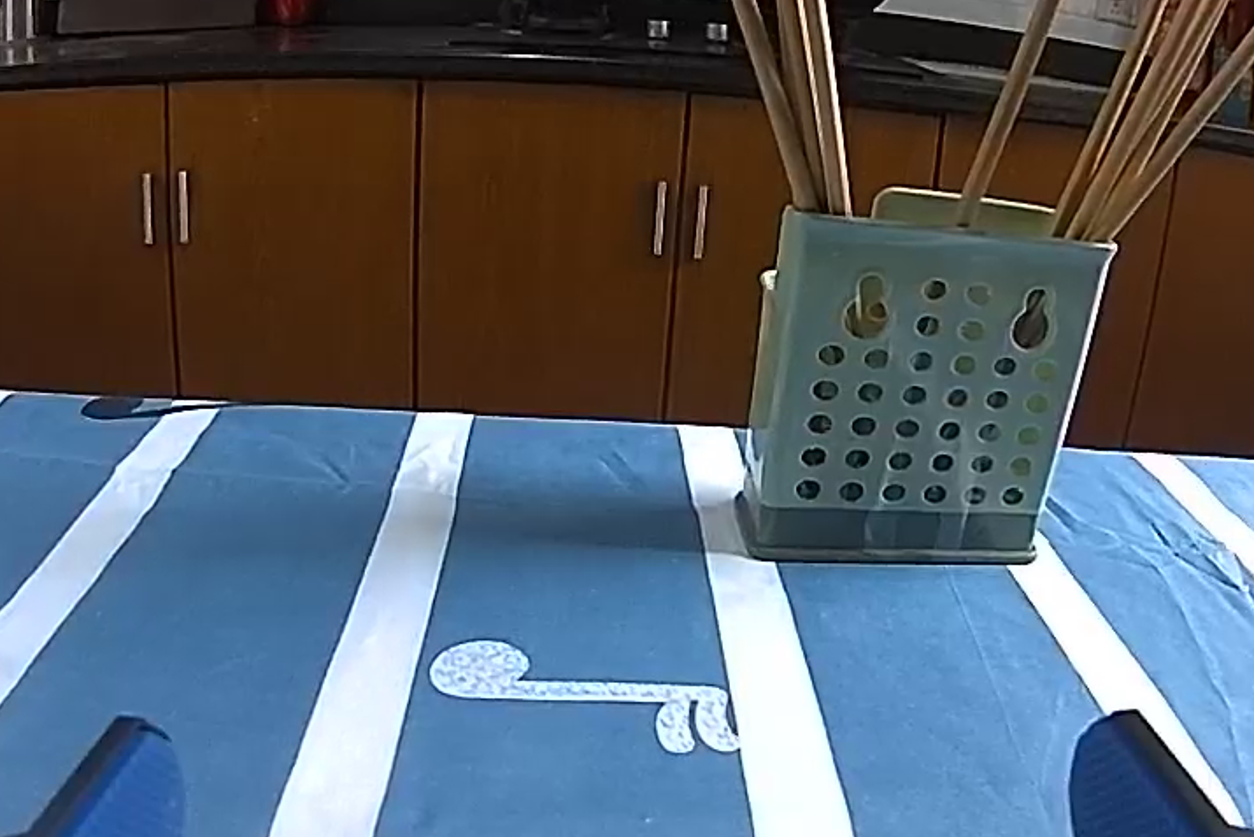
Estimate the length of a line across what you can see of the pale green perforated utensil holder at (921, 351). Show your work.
True span ~ 15.4 cm
Edge pixels: (906, 559), (947, 193)
Apparent span = sqrt((947 - 906)**2 + (559 - 193)**2) = 368 px
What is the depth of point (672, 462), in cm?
51.0
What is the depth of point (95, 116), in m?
1.40
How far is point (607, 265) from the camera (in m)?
1.54
